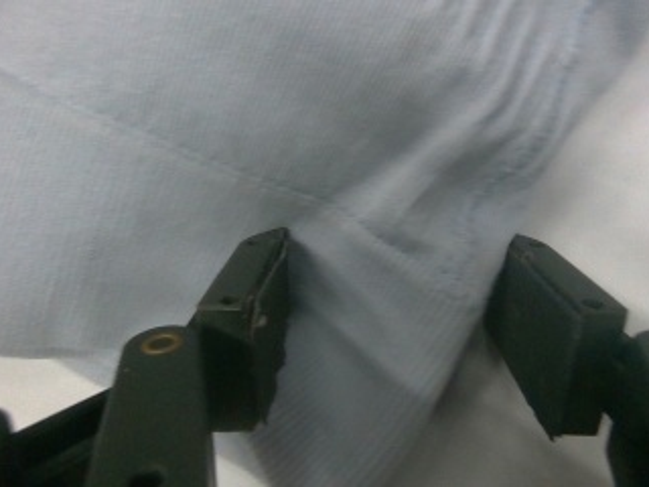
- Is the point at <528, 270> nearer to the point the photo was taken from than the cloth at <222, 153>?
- Yep.
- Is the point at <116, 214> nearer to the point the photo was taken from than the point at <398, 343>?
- Nope.
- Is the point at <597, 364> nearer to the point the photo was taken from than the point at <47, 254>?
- Yep.
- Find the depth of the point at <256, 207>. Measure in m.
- Close to 0.114m.
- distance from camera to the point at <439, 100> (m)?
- Close to 0.100m.
